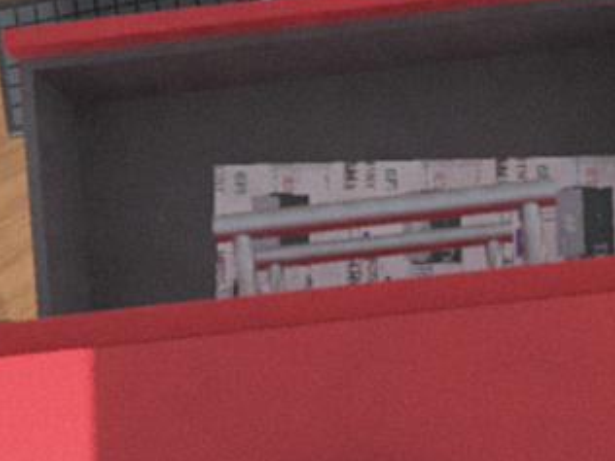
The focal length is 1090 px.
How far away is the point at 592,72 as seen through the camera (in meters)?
0.732

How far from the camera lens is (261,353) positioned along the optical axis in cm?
33.4

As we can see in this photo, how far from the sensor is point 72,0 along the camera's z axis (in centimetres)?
103.6

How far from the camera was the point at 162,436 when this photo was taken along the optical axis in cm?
33.3

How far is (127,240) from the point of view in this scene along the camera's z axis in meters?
0.740

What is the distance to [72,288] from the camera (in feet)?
2.289

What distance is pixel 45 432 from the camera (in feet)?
1.102
